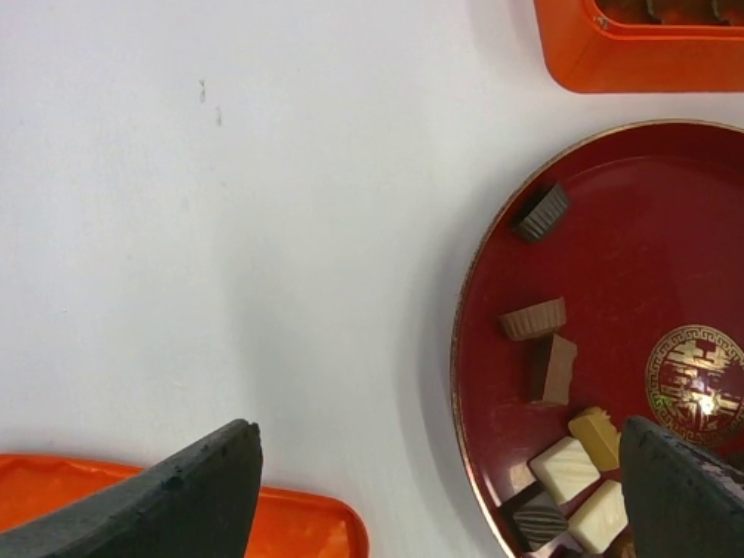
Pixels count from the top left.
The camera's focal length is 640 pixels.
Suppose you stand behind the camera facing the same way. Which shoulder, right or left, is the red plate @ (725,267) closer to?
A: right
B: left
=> A: right
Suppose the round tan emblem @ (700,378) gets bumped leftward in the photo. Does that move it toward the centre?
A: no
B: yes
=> B: yes
